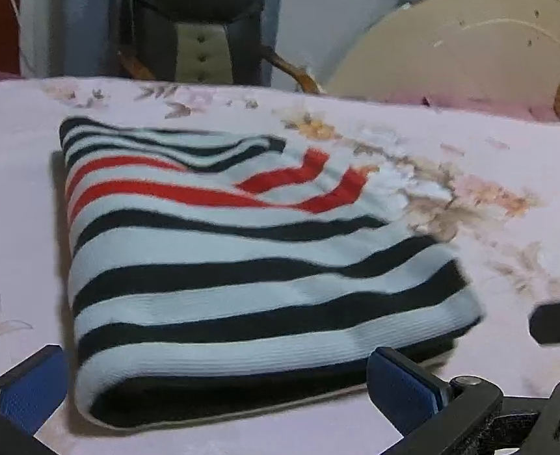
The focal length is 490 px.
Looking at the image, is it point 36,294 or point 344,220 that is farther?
point 344,220

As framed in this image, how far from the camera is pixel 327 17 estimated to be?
1.825 meters

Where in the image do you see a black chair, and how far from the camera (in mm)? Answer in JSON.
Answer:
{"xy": [200, 25], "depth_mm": 1423}

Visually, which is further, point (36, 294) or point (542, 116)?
point (542, 116)

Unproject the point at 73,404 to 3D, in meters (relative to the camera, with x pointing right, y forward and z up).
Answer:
(-0.092, 0.197, -0.081)

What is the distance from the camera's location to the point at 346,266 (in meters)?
0.263

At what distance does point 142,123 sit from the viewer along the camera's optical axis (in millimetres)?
482

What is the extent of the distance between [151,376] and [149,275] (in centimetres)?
5.2

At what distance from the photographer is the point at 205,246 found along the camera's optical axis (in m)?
0.239

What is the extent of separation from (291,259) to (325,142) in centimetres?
31.0

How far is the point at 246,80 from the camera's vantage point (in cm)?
156.7

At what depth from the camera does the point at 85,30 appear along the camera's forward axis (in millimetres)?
1446

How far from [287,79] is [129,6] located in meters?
0.698

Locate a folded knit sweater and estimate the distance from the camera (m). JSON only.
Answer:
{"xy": [238, 266], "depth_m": 0.233}

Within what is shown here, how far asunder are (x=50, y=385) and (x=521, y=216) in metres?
0.473

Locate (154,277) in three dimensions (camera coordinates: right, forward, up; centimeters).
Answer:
(-5.5, 21.0, -2.2)

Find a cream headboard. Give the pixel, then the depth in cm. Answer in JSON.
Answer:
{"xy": [479, 45], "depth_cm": 197.2}

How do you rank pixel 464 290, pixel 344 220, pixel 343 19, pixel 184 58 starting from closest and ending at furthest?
pixel 464 290
pixel 344 220
pixel 184 58
pixel 343 19

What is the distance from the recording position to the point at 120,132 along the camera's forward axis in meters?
0.369

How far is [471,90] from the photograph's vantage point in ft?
6.833
